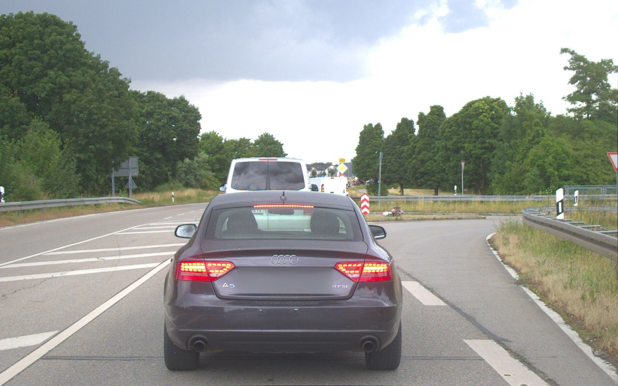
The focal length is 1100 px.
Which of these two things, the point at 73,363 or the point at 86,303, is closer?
the point at 73,363

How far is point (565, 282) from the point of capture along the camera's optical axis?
14.9 metres

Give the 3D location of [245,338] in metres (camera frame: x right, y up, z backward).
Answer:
(-0.42, -1.02, -7.54)

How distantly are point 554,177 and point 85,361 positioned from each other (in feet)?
199

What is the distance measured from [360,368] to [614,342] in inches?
117

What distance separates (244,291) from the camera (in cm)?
764

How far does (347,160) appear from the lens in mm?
76384

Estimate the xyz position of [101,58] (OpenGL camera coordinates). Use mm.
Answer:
(-12874, 8146, -68976)

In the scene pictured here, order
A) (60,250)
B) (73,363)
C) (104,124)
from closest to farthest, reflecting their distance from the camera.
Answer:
(73,363) < (60,250) < (104,124)

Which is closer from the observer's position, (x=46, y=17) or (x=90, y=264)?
(x=90, y=264)

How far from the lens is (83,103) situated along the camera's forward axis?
6605cm

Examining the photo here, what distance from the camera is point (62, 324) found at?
37.5 feet

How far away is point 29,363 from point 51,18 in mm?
62709

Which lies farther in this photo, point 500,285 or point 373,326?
point 500,285

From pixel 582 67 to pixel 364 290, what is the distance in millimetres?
66304

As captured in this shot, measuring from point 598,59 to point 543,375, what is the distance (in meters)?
65.3

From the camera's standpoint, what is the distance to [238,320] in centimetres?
751

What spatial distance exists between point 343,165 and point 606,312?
65.2 metres

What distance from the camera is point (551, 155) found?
67.0 m

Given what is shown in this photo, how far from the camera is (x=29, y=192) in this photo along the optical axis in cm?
4650

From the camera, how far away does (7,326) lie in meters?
11.3

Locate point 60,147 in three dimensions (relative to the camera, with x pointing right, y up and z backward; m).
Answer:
(-12.17, 2.03, -54.46)

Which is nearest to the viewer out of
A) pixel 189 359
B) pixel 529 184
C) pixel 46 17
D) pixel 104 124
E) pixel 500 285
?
pixel 189 359
